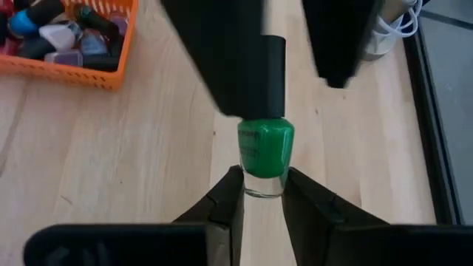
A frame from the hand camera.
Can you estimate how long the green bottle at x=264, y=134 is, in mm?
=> ~28 millimeters
